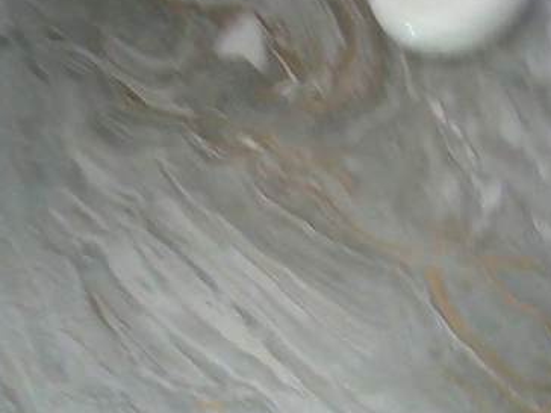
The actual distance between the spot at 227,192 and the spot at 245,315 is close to 43 millimeters.
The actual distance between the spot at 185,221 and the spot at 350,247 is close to 65 millimeters.
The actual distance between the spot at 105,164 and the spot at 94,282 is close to 46 millimeters.
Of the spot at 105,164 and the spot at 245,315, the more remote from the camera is the spot at 105,164.
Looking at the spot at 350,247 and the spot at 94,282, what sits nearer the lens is the spot at 350,247.
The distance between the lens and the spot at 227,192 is 210 millimeters.
